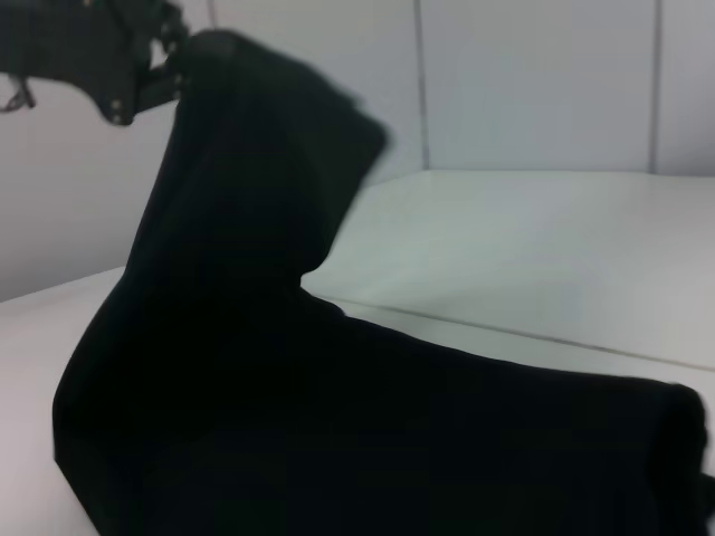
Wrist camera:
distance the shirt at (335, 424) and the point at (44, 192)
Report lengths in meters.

around 0.574m

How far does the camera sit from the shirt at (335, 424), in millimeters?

around 380mm

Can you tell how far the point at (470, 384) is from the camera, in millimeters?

around 399mm

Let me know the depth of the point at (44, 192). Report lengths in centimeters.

around 79.4cm

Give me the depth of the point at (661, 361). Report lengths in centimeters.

around 41.6cm

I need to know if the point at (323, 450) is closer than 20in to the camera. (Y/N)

Y

